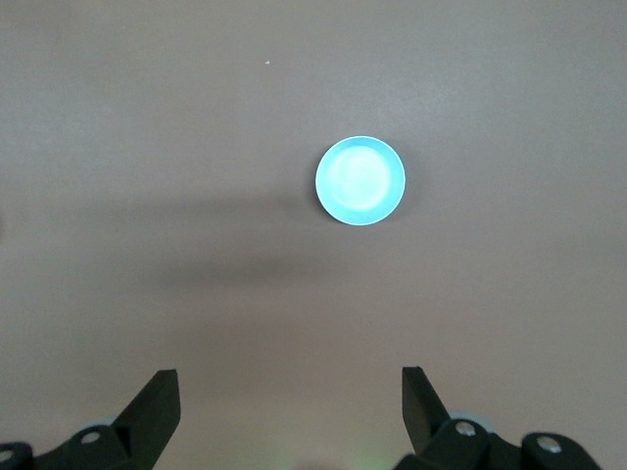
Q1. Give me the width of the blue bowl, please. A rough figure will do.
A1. 13 cm.

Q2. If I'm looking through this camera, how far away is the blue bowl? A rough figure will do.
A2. 55 cm.

